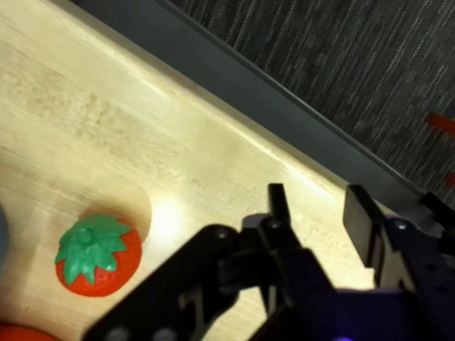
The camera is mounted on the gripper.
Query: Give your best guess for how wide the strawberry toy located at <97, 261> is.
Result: 41mm, roughly.
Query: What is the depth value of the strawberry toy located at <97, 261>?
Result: The camera is 176mm from the strawberry toy located at <97, 261>.
